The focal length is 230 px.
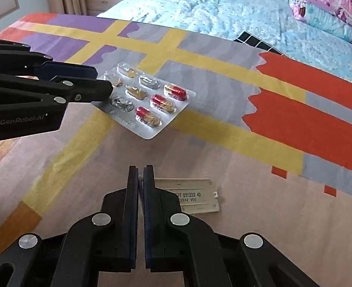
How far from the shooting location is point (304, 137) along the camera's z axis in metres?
0.191

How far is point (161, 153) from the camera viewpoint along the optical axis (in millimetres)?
179

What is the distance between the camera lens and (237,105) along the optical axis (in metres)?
0.212

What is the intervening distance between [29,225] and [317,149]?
0.794ft

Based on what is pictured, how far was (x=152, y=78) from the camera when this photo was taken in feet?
0.642

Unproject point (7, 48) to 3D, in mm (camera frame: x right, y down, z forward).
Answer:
(-130, -72, 135)

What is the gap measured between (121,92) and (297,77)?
0.659ft

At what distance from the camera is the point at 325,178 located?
6.56 inches

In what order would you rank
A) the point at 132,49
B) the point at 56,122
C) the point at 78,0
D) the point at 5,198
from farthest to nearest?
the point at 78,0 → the point at 132,49 → the point at 5,198 → the point at 56,122

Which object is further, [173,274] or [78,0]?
[78,0]

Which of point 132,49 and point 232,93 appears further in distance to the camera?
point 132,49

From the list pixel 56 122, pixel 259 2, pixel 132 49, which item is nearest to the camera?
pixel 56 122

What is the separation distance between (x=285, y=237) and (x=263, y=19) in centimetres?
114.1

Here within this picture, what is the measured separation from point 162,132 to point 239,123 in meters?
0.068

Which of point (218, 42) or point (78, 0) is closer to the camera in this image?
point (218, 42)

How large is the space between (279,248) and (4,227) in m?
0.196

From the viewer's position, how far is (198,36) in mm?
283

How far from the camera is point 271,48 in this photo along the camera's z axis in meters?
0.769

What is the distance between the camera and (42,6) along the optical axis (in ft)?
4.178

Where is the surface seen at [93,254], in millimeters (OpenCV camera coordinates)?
(-25, 36, 65)

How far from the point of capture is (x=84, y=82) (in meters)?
0.156

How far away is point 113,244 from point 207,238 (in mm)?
32

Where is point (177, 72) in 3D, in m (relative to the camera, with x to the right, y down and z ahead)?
(0.002, -0.074, 0.237)
